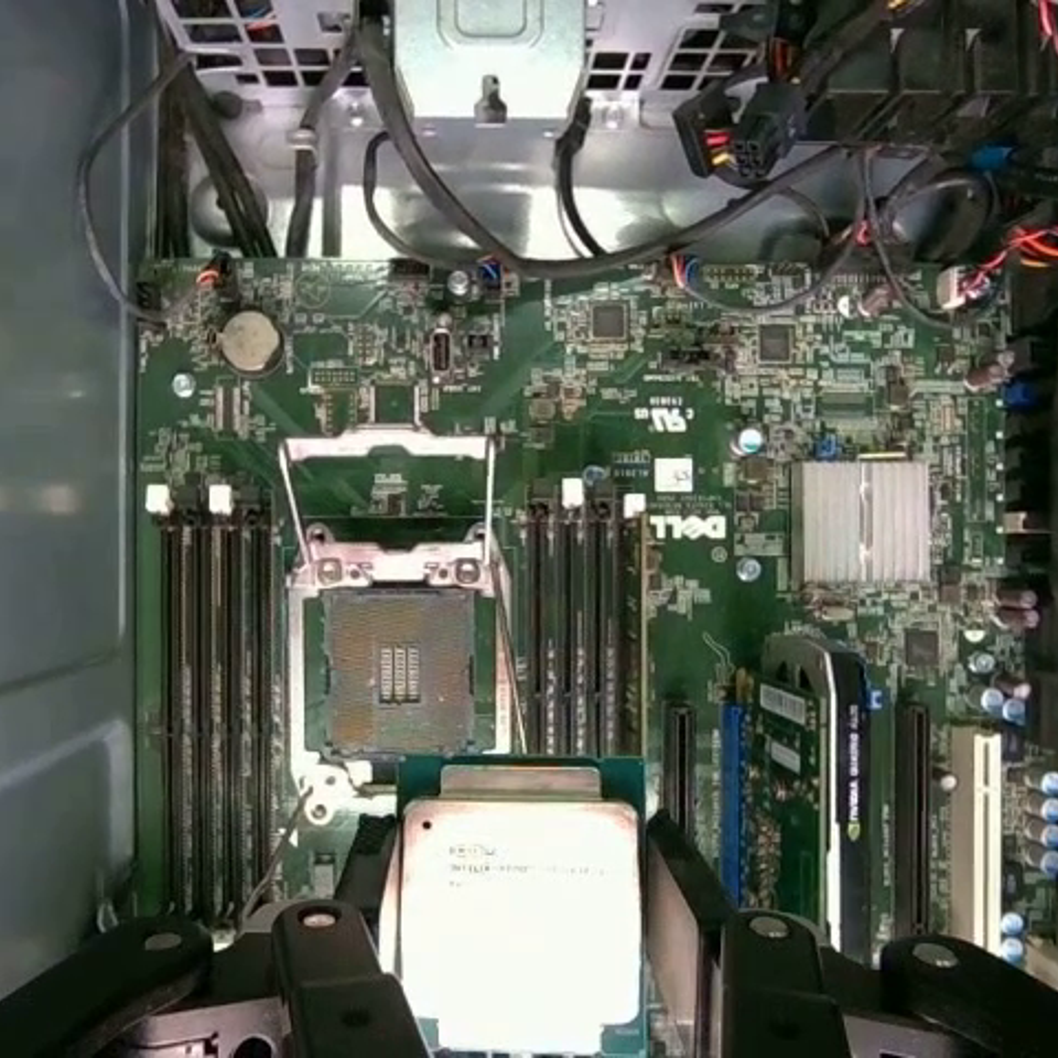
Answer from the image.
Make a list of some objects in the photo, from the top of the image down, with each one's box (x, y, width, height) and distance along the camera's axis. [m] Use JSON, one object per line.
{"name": "black cable", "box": [284, 35, 73, 223], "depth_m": 0.314}
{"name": "black cable", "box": [176, 68, 100, 190], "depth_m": 0.310}
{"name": "black cable", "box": [553, 97, 53, 161], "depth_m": 0.309}
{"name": "black cable", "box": [857, 150, 141, 181], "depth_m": 0.294}
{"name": "black cable", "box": [877, 156, 121, 104], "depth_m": 0.286}
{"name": "black cable", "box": [688, 183, 180, 132], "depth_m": 0.297}
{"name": "green computer motherboard", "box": [137, 260, 914, 701], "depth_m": 0.300}
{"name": "silver heatsink", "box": [794, 461, 138, 123], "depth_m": 0.294}
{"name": "metal CPU socket", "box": [309, 589, 167, 169], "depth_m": 0.297}

